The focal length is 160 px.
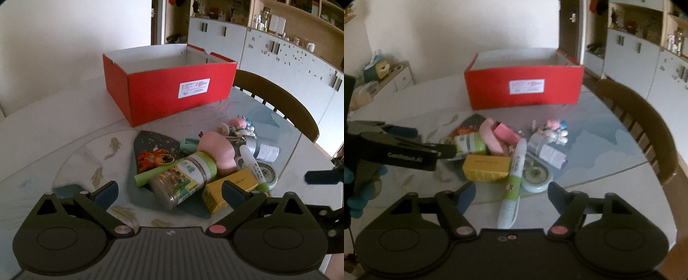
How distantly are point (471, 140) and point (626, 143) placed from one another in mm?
318

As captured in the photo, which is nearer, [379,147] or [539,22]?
[379,147]

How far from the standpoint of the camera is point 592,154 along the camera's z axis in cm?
27.4

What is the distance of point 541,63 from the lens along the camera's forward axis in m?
0.497

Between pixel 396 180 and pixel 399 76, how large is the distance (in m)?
1.051

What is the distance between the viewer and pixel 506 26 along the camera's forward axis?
38.72 inches

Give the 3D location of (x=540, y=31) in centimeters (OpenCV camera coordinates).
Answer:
(22.3, -92.8, 103.5)

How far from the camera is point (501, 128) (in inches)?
10.84

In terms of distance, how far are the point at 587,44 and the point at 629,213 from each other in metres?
3.212

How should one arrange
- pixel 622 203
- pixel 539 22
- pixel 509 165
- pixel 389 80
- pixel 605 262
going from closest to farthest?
pixel 605 262, pixel 622 203, pixel 509 165, pixel 389 80, pixel 539 22

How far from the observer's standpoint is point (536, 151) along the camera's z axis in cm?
25.2

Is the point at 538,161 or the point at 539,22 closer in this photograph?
the point at 538,161

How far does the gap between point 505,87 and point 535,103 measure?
0.285 ft

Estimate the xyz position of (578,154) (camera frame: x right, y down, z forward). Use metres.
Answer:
(0.120, 0.014, 0.277)

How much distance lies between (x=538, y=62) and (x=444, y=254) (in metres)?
0.570

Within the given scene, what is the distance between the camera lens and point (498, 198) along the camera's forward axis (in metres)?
0.227

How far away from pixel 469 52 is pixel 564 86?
41.77 inches

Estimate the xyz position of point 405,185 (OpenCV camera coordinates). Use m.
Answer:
(-0.202, 0.073, 0.243)

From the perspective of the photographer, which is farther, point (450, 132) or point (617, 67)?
point (617, 67)

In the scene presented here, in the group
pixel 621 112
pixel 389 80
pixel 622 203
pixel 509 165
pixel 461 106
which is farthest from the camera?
pixel 389 80

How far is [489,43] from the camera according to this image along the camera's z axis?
1.061 metres

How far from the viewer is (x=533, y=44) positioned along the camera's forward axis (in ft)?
3.673

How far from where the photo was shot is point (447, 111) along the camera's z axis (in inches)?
16.22
